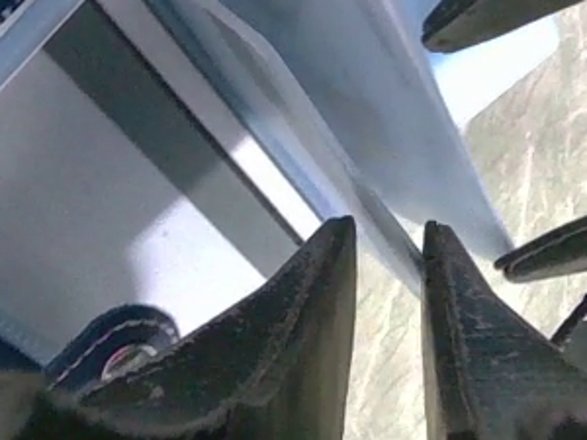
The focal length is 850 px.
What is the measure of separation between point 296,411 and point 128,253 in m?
0.076

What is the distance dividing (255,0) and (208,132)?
1.24 inches

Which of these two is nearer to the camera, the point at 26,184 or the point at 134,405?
the point at 134,405

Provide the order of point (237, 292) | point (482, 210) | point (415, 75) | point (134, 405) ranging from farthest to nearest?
1. point (237, 292)
2. point (482, 210)
3. point (415, 75)
4. point (134, 405)

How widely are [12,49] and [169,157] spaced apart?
0.033 metres

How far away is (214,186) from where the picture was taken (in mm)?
168

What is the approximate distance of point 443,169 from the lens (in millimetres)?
148

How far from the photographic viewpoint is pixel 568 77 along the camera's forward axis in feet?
0.892

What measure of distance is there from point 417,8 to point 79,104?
0.077 metres

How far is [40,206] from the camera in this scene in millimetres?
145

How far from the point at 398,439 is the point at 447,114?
153mm

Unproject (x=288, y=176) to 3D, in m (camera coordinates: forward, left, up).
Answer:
(0.180, 0.001, 0.009)

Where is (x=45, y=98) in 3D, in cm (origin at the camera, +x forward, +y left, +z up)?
(14.2, 3.9, 2.0)

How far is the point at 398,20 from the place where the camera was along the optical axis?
121 millimetres

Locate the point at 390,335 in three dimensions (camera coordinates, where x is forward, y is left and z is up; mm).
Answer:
(245, -28, -33)

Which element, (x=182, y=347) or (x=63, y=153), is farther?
(x=63, y=153)

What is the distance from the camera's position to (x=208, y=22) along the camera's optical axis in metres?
0.144

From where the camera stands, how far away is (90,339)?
14.8 centimetres

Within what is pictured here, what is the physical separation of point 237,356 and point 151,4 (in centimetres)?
8.2

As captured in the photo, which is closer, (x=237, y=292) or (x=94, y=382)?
(x=94, y=382)

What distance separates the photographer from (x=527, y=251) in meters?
0.154

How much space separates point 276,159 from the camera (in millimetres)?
177

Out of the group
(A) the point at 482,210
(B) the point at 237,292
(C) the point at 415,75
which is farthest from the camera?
(B) the point at 237,292
